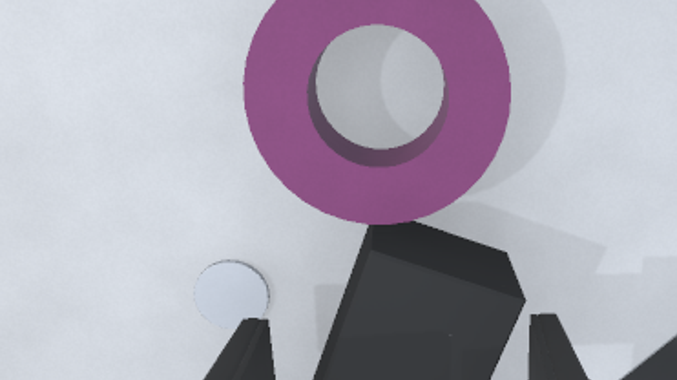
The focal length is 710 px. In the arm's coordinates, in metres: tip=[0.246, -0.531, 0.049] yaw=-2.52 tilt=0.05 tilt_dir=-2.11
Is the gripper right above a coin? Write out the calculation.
Coin: at (230, 293)
Where the gripper would land: (400, 315)
Offset right in the image ≈ -0.046 m
Offset up in the image ≈ 0.010 m
Image right, in the arm's axes = (cos(yaw), sin(yaw)) = (cos(-2.52), sin(-2.52)) = (-0.813, -0.582)
Image up, in the arm's axes = (-sin(yaw), cos(yaw)) = (0.582, -0.813)
Move = offset right × image right + offset up × image up = -0.046 × (-0.813, -0.582) + 0.010 × (0.582, -0.813) = (0.043, 0.019) m
Target = tip + move = (0.246, -0.531) + (0.043, 0.019) = (0.289, -0.512) m
Length of the move = √(0.043² + 0.019²) = 0.047 m
Lined up (within 0.02 m)? 0.047 ≥ 0.02, so no
